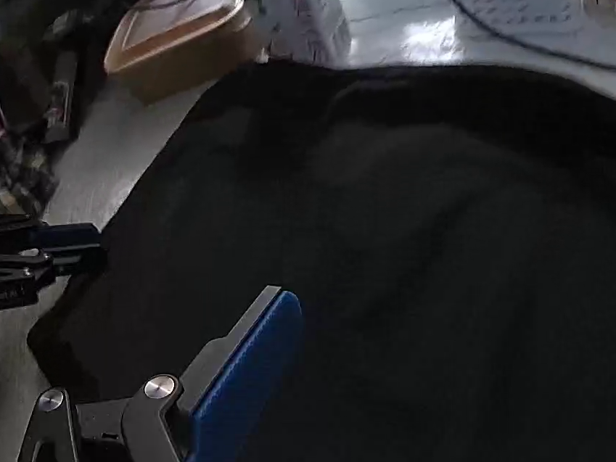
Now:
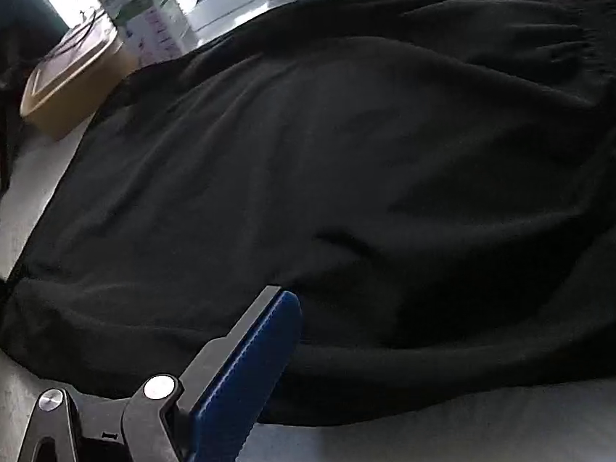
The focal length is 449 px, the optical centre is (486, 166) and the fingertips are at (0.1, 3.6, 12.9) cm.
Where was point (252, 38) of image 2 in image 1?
[448, 99]
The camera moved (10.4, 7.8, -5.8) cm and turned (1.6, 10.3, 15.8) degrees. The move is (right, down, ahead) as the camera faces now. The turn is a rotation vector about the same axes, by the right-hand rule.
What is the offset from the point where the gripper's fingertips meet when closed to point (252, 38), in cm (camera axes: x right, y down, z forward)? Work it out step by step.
Same point in image 1: (448, 99)
Lens distortion: too large to triangulate
Estimated depth ≈ 28.8 cm
Right of the camera ≈ -17.1 cm
Down from the camera ≈ -9.4 cm
From the fingertips = (right, down, depth) − fingertips = (-17.1, -9.4, 28.8) − (0.1, 3.6, 12.9) = (-17.2, -13.0, 15.9) cm
Would the fingertips close on that exact spot? no
